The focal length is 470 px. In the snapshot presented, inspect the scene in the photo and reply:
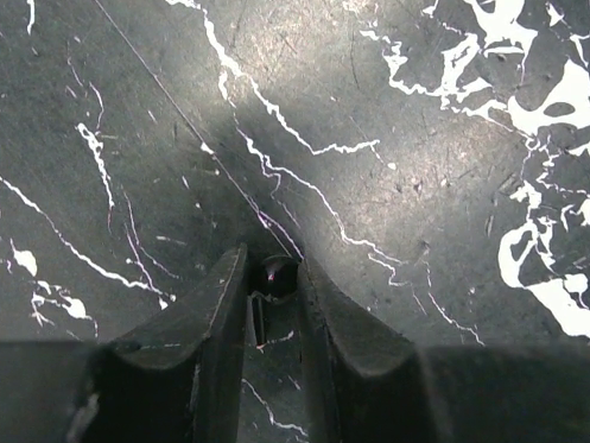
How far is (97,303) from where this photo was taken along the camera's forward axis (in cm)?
15.2

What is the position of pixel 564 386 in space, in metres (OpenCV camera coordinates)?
(0.018, 0.011, 0.033)

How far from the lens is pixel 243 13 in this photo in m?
0.136

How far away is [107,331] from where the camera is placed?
155 millimetres

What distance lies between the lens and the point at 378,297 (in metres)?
0.158

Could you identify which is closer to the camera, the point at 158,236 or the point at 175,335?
the point at 175,335

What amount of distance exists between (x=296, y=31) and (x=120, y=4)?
0.053 meters

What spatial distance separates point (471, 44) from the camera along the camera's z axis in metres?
0.142

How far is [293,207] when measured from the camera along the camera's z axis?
5.88 inches

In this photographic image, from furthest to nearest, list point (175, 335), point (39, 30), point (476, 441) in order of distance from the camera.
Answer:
point (39, 30) > point (175, 335) > point (476, 441)

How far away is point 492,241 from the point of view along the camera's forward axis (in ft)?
0.513

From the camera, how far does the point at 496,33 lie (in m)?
0.142

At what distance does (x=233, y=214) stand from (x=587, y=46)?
0.122 metres

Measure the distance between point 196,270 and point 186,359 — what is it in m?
0.091

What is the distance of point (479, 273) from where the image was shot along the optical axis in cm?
15.9

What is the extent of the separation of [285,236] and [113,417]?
11.3 cm

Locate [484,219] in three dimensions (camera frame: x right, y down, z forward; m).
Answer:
(0.062, -0.001, 0.155)

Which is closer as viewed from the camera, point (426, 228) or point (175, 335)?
point (175, 335)

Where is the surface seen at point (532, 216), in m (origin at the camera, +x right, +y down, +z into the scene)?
(0.078, -0.002, 0.155)

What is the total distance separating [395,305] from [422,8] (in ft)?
0.311

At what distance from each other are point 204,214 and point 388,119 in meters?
0.065

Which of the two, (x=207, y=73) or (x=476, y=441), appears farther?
(x=207, y=73)

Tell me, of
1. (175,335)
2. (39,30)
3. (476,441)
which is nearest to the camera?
(476,441)
